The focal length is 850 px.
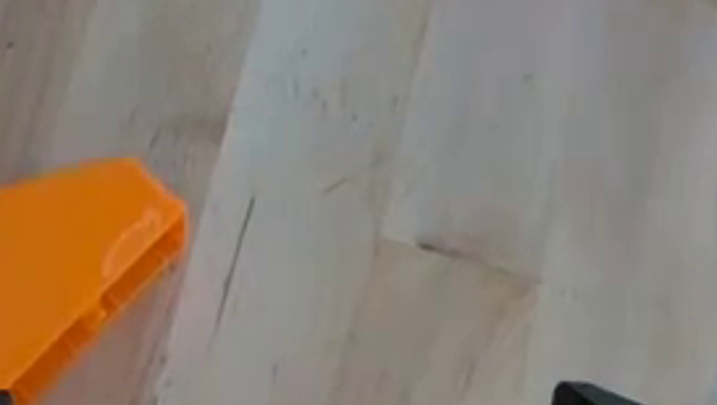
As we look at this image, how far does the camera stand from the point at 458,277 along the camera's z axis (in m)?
0.230

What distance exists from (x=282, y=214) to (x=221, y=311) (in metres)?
0.031

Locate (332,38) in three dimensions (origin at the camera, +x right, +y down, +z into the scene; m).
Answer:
(-0.008, -0.045, 0.246)

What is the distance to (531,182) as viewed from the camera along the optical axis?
243mm

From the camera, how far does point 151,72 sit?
0.762 ft

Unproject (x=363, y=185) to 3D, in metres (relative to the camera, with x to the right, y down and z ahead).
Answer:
(0.000, -0.004, 0.233)

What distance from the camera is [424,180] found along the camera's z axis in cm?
23.7

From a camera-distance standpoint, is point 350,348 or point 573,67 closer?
point 350,348

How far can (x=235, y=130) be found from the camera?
0.231 meters

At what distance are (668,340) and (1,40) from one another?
0.195 meters

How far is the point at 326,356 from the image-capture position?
0.216 m

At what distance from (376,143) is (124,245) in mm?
82

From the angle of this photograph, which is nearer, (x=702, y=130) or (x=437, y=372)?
(x=437, y=372)

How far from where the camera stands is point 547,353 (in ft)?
0.748

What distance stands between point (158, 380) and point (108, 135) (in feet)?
0.219

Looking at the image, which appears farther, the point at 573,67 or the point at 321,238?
the point at 573,67

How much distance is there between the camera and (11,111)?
221mm
